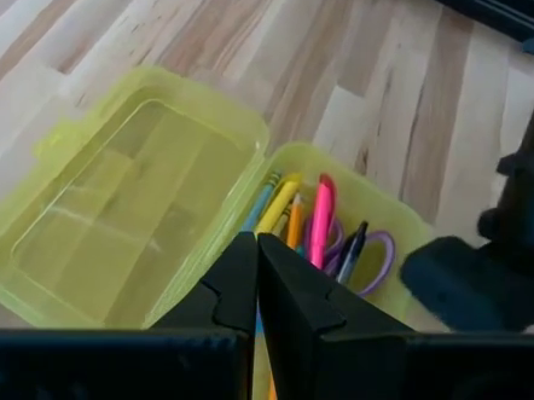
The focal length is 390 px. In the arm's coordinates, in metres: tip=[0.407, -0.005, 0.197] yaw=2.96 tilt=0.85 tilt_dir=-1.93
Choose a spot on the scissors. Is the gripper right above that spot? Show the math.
Scissors: pixel (381, 256)
Going straight down, the gripper lands at: (187, 336)
Error right in the picture: about 0.161 m
Error up in the picture: about 0.065 m
Picture right, in the arm's axes = (cos(yaw), sin(yaw)) = (cos(2.96), sin(2.96)) = (-0.984, 0.181)
Picture up, in the arm's axes = (-sin(yaw), cos(yaw)) = (-0.181, -0.984)
Move = error right * picture right + error up * picture up = 0.161 * (-0.984, 0.181) + 0.065 * (-0.181, -0.984) = (-0.170, -0.035) m
Goal = tip + move = (0.407, -0.005) + (-0.170, -0.035) = (0.237, -0.040) m
Distance to move = sqrt((-0.170)^2 + (-0.035)^2) = 0.174 m
Lined up (within 0.02 m)? 0.174 >= 0.02, so no
